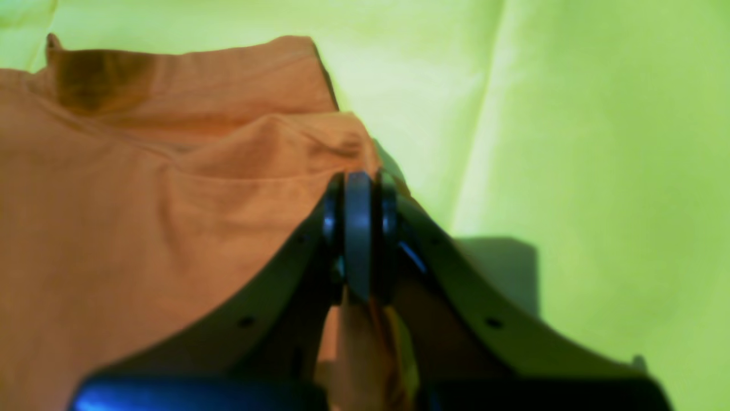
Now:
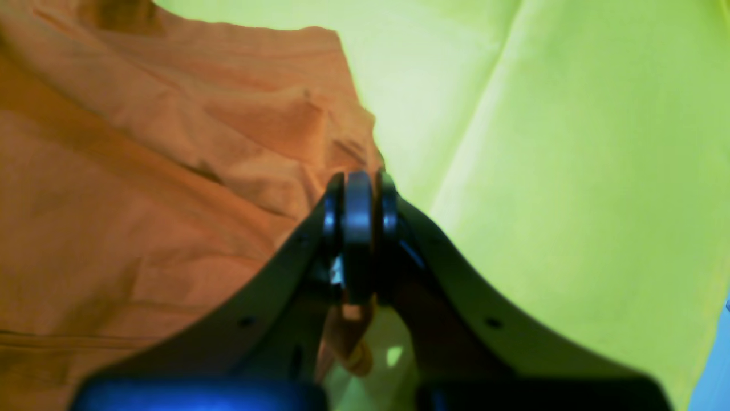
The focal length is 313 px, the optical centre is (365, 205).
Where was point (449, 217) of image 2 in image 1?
hidden
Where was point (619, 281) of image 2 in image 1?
[698, 341]
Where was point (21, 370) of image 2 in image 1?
out of view
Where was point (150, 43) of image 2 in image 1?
[88, 177]
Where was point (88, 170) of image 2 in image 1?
[52, 325]
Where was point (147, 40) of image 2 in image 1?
[86, 174]
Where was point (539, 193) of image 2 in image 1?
[562, 246]
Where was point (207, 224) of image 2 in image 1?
hidden
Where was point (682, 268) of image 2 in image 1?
out of view
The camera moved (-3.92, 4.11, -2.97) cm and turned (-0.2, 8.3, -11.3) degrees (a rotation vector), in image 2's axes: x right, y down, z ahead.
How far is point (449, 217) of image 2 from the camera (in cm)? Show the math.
Match in image 1: hidden, so can't triangulate
Estimated depth ≈ 17.8 cm
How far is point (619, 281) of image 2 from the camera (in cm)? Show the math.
Match in image 1: (698, 341)
Lens distortion: too large to triangulate
Estimated depth ≈ 18.8 cm
